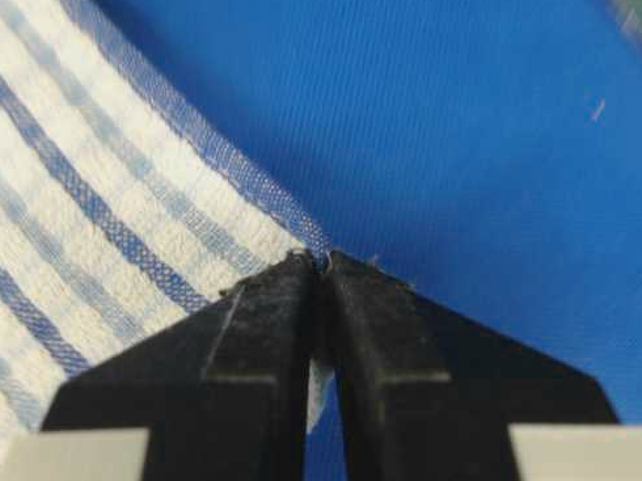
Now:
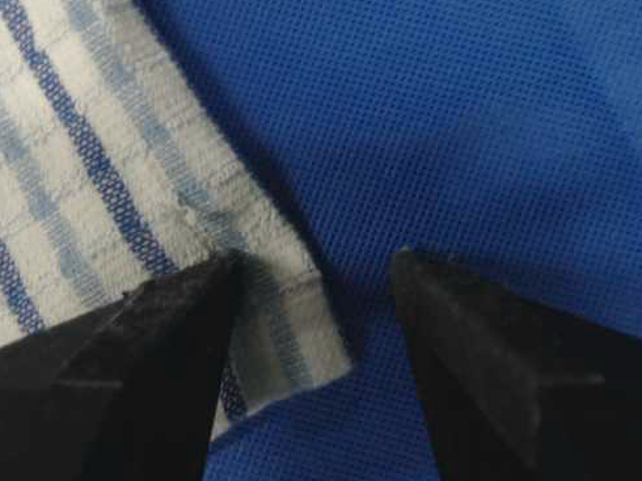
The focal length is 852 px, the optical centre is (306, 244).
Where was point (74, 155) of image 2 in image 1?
out of view
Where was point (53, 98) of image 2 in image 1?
out of view
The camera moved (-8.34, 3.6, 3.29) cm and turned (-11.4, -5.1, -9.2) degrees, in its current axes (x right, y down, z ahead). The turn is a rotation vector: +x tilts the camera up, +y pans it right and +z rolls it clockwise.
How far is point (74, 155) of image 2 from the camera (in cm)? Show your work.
In image 1: out of view, so can't triangulate
Depth by eye ≈ 17.2 cm
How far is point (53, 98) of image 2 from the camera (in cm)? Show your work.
In image 1: out of view, so can't triangulate
Depth by eye ≈ 17.3 cm
